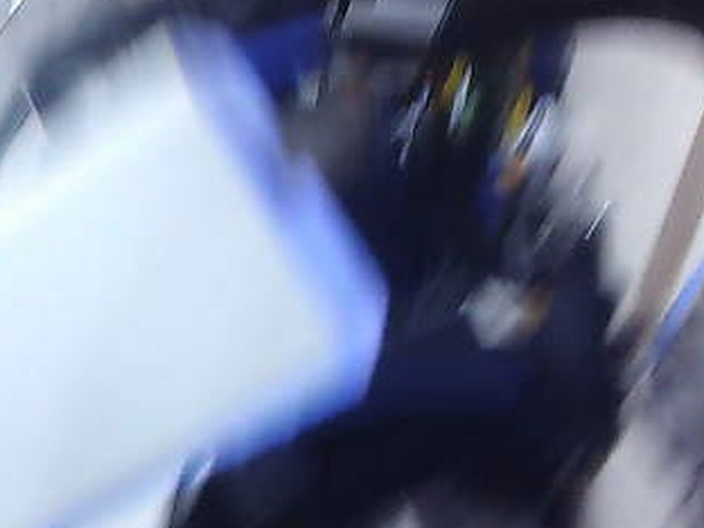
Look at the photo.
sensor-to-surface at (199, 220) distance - 12.2 cm
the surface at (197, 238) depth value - 12.2 cm
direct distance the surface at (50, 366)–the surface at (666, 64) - 369.2 cm
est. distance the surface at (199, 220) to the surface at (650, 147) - 367.8 cm
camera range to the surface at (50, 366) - 12.8 cm
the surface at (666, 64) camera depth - 358.5 cm
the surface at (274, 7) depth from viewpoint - 21.9 cm
